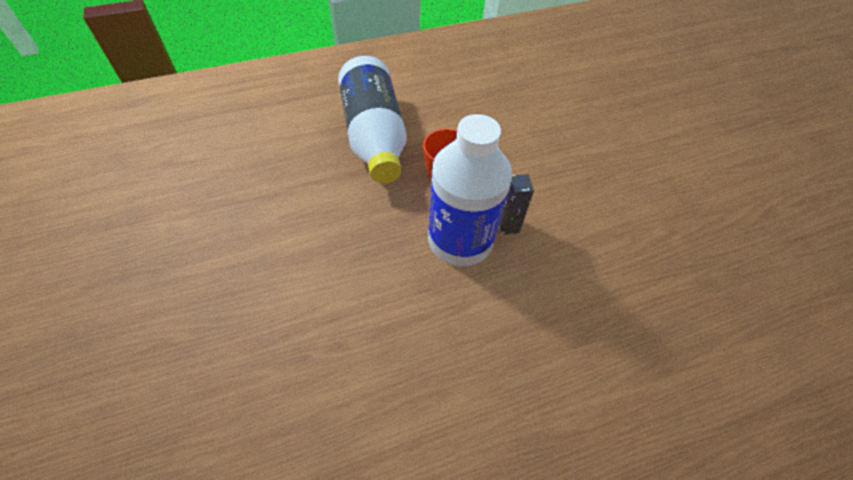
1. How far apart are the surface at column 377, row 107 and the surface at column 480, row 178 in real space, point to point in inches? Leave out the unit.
6.6
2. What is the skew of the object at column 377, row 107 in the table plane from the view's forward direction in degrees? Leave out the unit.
15
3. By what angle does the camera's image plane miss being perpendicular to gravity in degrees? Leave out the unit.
35
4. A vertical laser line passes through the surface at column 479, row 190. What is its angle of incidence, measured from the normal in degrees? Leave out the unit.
56
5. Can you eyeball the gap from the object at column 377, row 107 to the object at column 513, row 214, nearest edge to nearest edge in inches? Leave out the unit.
3.9
